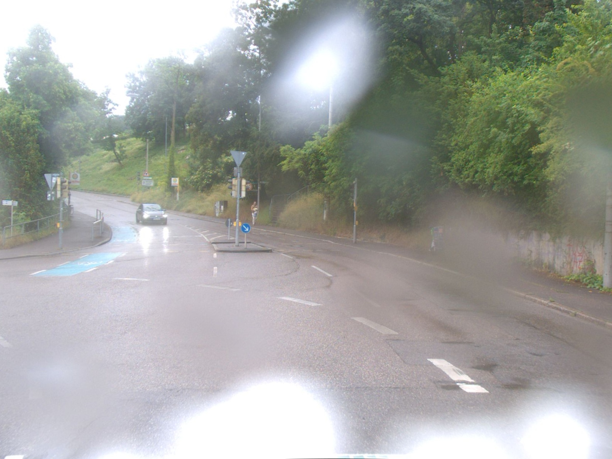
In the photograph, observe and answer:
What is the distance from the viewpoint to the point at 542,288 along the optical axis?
13941 millimetres

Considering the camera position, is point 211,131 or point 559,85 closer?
point 559,85

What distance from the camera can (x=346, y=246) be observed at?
31448mm

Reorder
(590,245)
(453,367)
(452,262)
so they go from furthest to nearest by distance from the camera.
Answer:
1. (452,262)
2. (590,245)
3. (453,367)

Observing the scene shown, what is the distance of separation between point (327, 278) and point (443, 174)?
26.7ft

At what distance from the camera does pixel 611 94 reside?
1226cm

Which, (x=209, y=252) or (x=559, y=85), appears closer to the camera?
(x=559, y=85)

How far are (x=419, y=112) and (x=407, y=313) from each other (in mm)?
19016

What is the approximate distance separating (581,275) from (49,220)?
103 feet

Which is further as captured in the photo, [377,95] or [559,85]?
[377,95]

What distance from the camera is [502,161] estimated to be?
59.9 feet

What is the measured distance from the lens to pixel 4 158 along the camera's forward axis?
3285cm

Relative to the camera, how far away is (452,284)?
15735 mm

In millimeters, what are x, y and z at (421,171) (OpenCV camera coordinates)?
(4631, -2220, 24566)

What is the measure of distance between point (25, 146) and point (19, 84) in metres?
4.35

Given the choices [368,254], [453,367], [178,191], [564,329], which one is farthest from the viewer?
[178,191]

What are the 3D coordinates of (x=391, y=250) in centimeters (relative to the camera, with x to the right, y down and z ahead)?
(381, 91, 2739)

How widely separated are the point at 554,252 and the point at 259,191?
35804 millimetres

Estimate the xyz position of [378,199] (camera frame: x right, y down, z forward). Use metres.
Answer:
(4.03, -1.57, 34.10)

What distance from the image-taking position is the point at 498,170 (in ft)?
59.1

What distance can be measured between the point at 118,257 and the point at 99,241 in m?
7.77

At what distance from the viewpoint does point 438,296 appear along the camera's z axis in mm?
13217

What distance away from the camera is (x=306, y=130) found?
51519 mm
